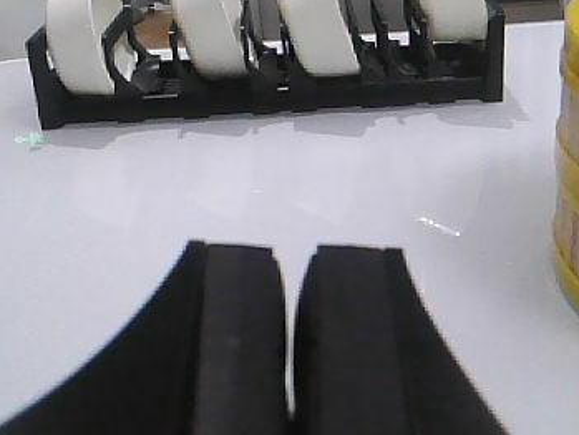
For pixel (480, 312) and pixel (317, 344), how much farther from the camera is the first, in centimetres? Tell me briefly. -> 31.8 centimeters, approximately.
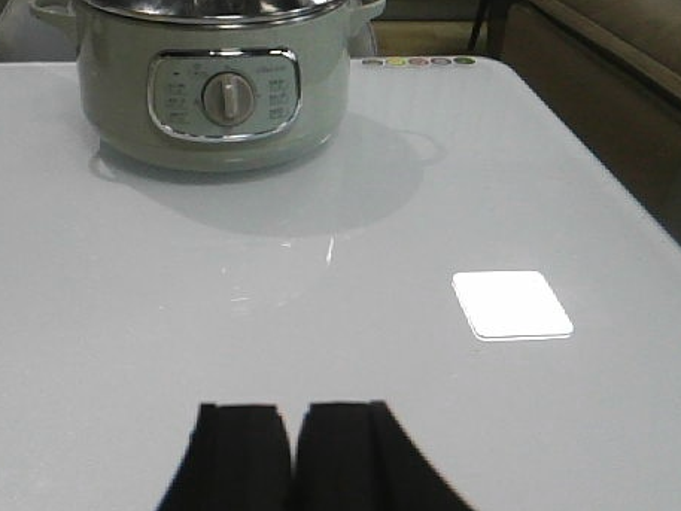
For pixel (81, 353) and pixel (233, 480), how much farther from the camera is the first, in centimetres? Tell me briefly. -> 34.3 centimeters, approximately.
